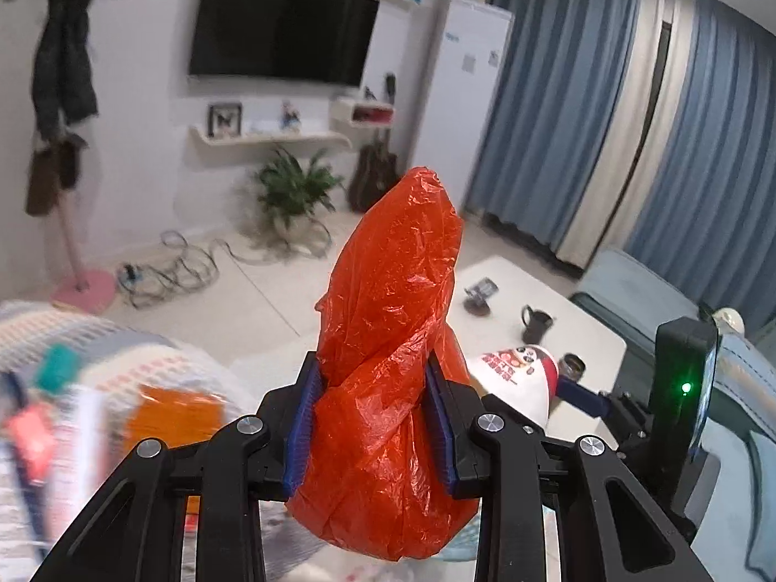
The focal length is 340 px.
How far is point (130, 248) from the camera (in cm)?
149.6
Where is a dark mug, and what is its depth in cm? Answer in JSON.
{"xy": [537, 322], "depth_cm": 91.3}
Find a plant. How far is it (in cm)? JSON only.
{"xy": [293, 192], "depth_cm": 166.4}
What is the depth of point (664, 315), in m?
1.234
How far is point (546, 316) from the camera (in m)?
0.941
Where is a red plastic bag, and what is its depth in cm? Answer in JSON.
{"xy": [373, 495], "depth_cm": 7.6}
